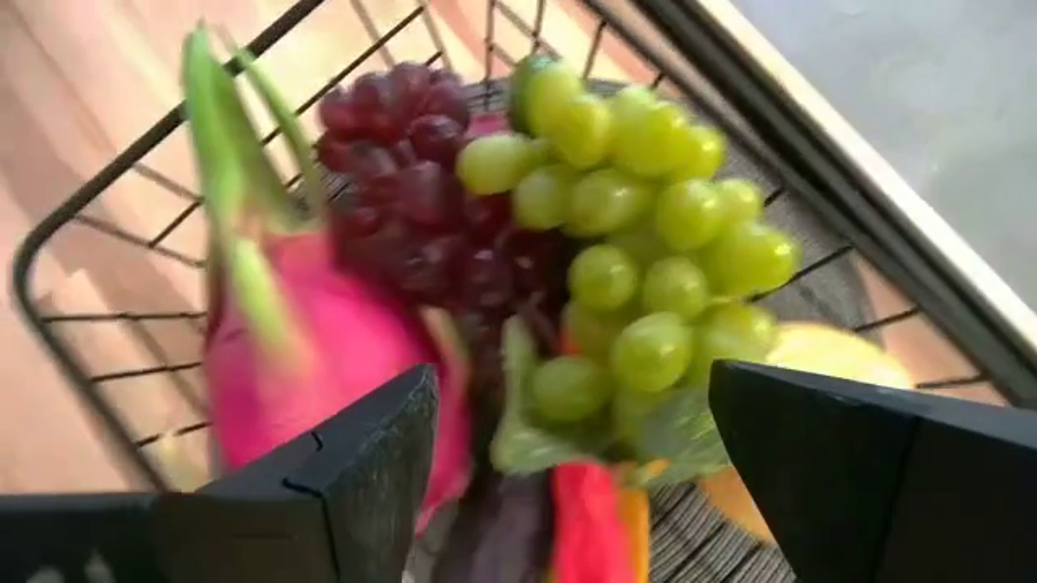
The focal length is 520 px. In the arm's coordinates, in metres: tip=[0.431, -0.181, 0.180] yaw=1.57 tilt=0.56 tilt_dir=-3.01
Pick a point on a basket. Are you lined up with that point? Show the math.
Basket: at (877, 284)
Going straight down, the gripper lands at: (578, 387)
Offset right in the image ≈ 0.170 m
Offset up in the image ≈ 0.060 m
Image right, in the arm's axes = (cos(yaw), sin(yaw)) = (cos(1.57), sin(1.57)) = (0.001, 1.000)
Image up, in the arm's axes = (-sin(yaw), cos(yaw)) = (-1.000, 0.001)
Move = offset right · image right + offset up · image up = 0.170 · (0.001, 1.000) + 0.060 · (-1.000, 0.001) = (-0.060, 0.170) m
Target = tip + move = (0.431, -0.181) + (-0.060, 0.170) = (0.371, -0.011) m
Length of the move = √((-0.060)² + 0.170²) = 0.180 m
Lined up (within 0.02 m)? 0.180 ≥ 0.02, so no
